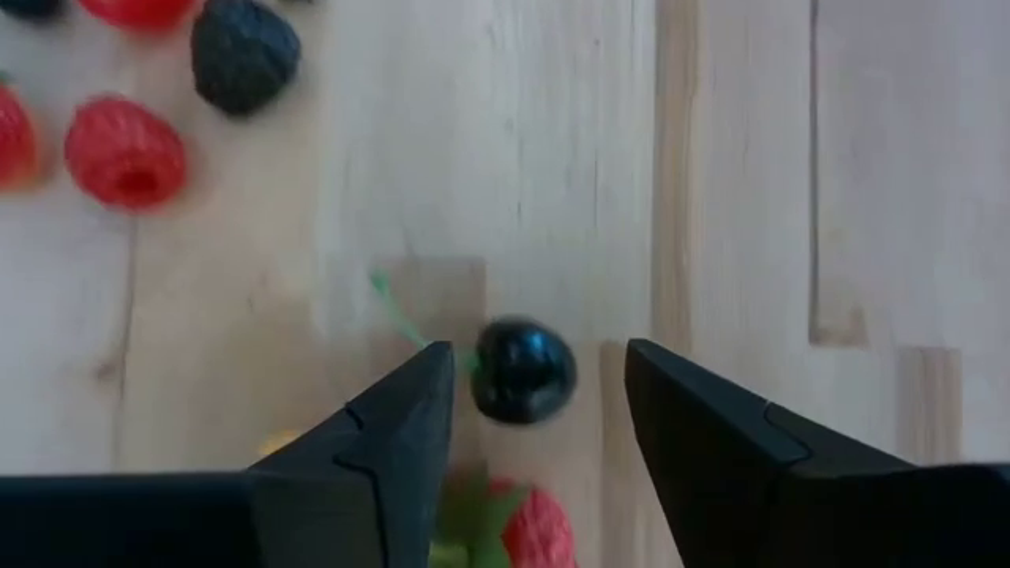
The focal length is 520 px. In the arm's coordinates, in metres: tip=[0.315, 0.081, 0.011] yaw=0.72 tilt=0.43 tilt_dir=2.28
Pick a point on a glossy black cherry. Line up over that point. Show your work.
Glossy black cherry: at (524, 371)
Going straight down, the gripper lands at: (549, 367)
Error right in the image ≈ -0.006 m
Error up in the image ≈ 0.000 m
Image right, in the arm's axes = (cos(yaw), sin(yaw)) = (cos(0.72), sin(0.72)) = (0.752, 0.659)
Image up, in the arm's axes = (-sin(yaw), cos(yaw)) = (-0.659, 0.752)
Move = error right × image right + error up × image up = -0.006 × (0.752, 0.659) + 0.000 × (-0.659, 0.752) = (-0.005, -0.004) m
New position = tip + move = (0.315, 0.081) + (-0.005, -0.004) = (0.310, 0.077) m
Length of the move = √((-0.005)² + (-0.004)²) = 0.006 m
Lined up before moving (within 0.02 m)? 0.006 < 0.02, so yes
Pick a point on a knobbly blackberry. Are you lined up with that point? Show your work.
Knobbly blackberry: at (245, 54)
Going straight down, the gripper lands at: (549, 367)
Error right in the image ≈ -0.068 m
Error up in the image ≈ 0.069 m
Image right, in the arm's axes = (cos(yaw), sin(yaw)) = (cos(0.72), sin(0.72)) = (0.752, 0.659)
Image up, in the arm's axes = (-sin(yaw), cos(yaw)) = (-0.659, 0.752)
Move = error right × image right + error up × image up = -0.068 × (0.752, 0.659) + 0.069 × (-0.659, 0.752) = (-0.097, 0.007) m
New position = tip + move = (0.315, 0.081) + (-0.097, 0.007) = (0.218, 0.088) m
Length of the move = √((-0.097)² + 0.007²) = 0.097 m
Lined up (within 0.02 m)? 0.097 ≥ 0.02, so no
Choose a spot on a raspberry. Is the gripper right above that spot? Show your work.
Raspberry: at (125, 153)
Going straight down, the gripper lands at: (549, 367)
Error right in the image ≈ -0.094 m
Error up in the image ≈ 0.046 m
Image right, in the arm's axes = (cos(yaw), sin(yaw)) = (cos(0.72), sin(0.72)) = (0.752, 0.659)
Image up, in the arm's axes = (-sin(yaw), cos(yaw)) = (-0.659, 0.752)
Move = error right × image right + error up × image up = -0.094 × (0.752, 0.659) + 0.046 × (-0.659, 0.752) = (-0.101, -0.027) m
New position = tip + move = (0.315, 0.081) + (-0.101, -0.027) = (0.214, 0.054) m
Length of the move = √((-0.101)² + (-0.027)²) = 0.105 m
Lined up (within 0.02 m)? 0.105 ≥ 0.02, so no
